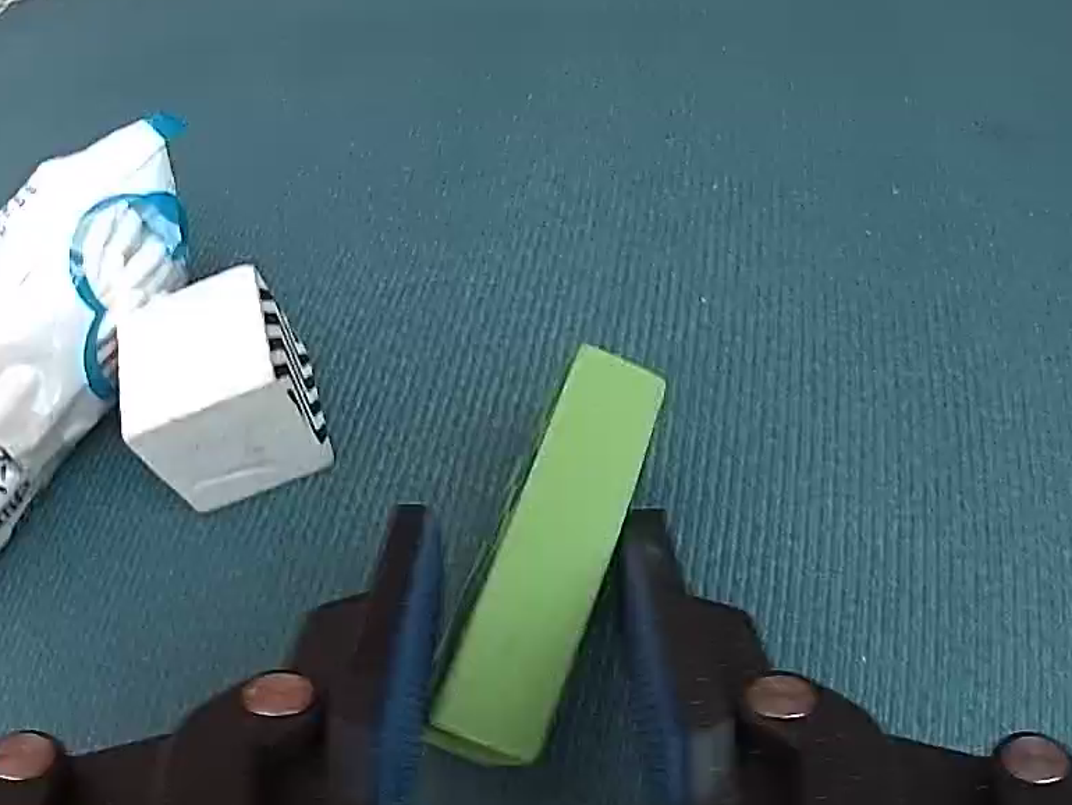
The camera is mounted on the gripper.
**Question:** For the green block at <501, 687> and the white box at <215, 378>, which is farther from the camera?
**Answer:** the white box

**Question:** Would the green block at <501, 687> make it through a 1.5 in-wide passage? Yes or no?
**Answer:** yes

